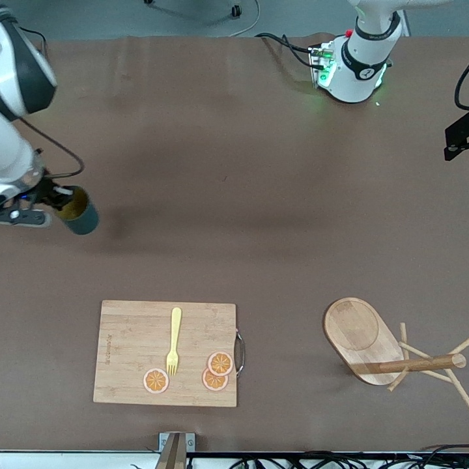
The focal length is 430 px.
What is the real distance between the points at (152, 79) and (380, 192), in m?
0.734
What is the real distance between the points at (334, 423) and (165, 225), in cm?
61.9
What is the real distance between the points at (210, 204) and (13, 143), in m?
0.624
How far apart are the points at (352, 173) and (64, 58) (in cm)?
93.8
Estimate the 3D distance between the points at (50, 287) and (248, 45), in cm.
95.3
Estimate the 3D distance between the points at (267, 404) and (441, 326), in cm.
47.0
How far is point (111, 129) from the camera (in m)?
1.257
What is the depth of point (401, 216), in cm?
114.5
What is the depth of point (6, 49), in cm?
63.8
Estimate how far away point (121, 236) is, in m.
1.144
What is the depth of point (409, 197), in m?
1.166
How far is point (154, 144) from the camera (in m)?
1.234
